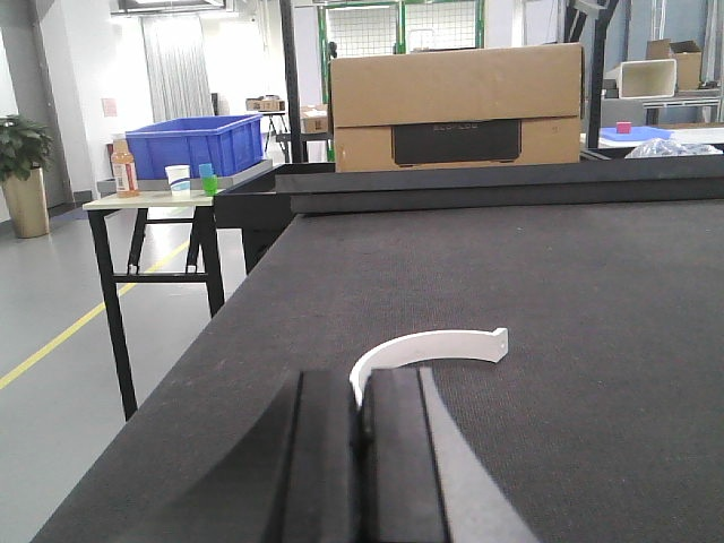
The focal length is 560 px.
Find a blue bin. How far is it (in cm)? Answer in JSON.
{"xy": [227, 141], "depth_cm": 178.7}
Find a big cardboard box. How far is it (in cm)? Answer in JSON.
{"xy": [468, 108], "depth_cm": 106.5}
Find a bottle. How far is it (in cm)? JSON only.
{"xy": [209, 181], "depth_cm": 163.4}
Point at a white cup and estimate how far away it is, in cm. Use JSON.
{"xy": [179, 174], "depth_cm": 167.4}
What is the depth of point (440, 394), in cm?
44.6
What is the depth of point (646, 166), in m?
1.02
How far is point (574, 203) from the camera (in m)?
1.06
